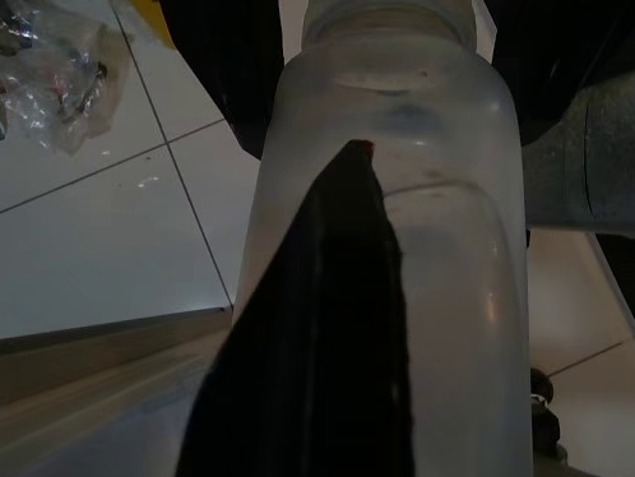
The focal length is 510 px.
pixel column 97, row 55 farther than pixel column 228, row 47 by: 69.7 centimeters.
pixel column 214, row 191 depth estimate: 79.8 centimeters.
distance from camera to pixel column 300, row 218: 5.6 centimeters.
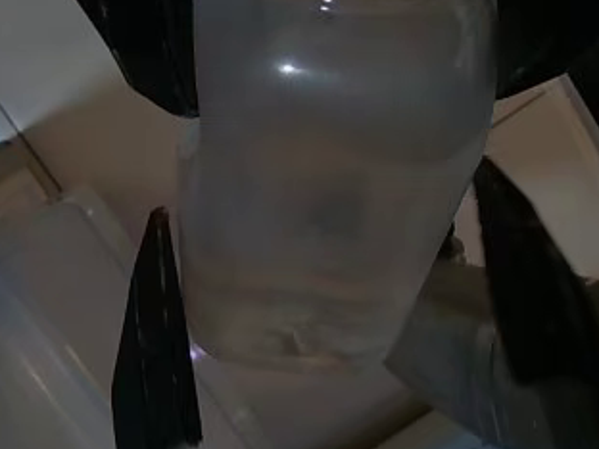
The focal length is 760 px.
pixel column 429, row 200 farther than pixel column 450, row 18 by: 3.0 centimeters.
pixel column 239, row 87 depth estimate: 9.2 centimeters.
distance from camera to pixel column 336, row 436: 94.8 centimeters.
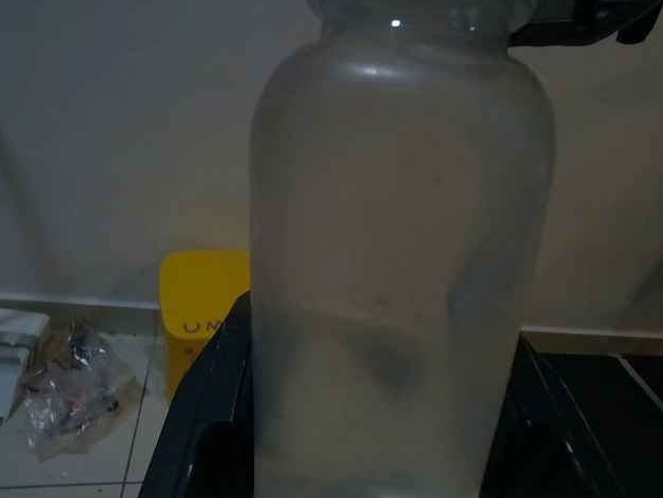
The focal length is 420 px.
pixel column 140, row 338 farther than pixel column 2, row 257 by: 15.5 centimeters.
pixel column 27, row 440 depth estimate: 76.7 centimeters.
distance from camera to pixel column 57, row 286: 90.0 centimeters.
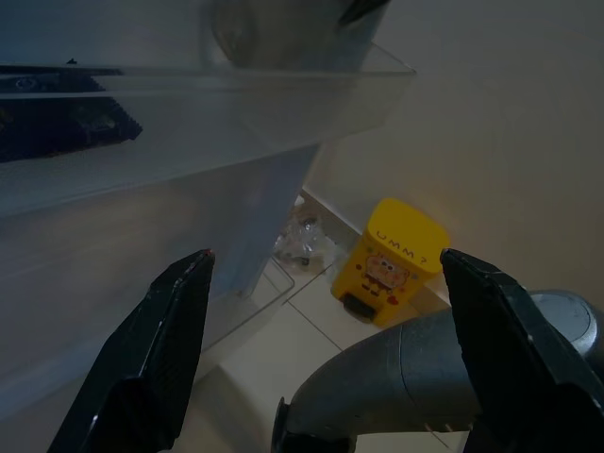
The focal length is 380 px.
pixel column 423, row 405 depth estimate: 31.6 centimeters.
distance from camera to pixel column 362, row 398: 35.9 centimeters.
